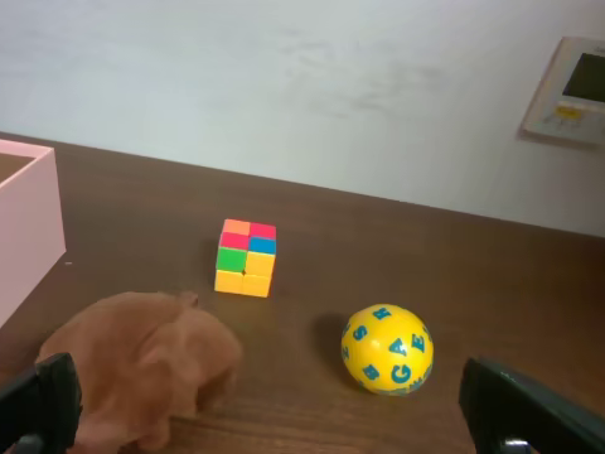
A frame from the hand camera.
Q1. Width of the multicoloured puzzle cube please.
A) 1.9 in
B) 3.9 in
A1. A) 1.9 in

Q2. How far does the multicoloured puzzle cube at (246,252) sit from the ball at (386,342)?
A) 36.6 in
B) 5.4 in
C) 10.3 in
D) 19.4 in
A2. B) 5.4 in

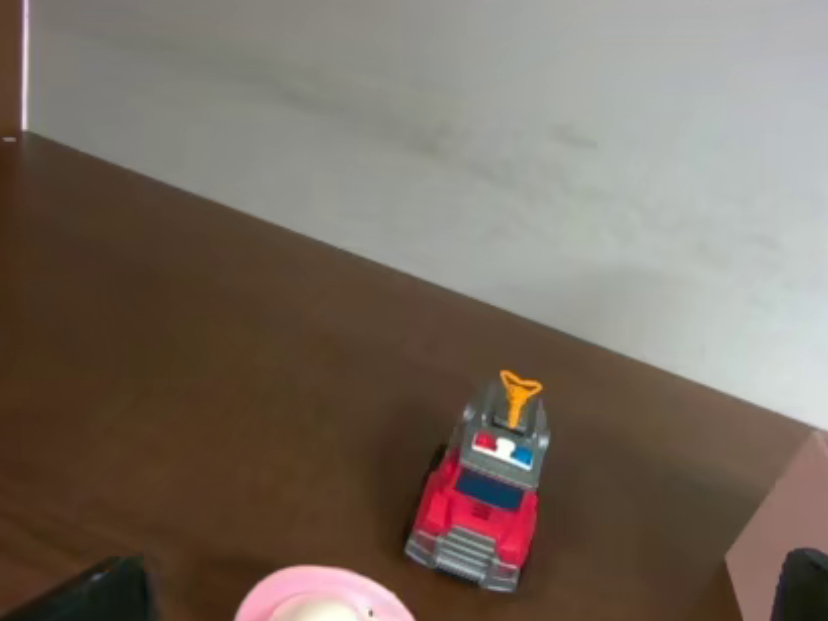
Q3. Width of the toy at (478,506) please.
A) 1.1 in
B) 2.1 in
C) 0.6 in
A3. B) 2.1 in

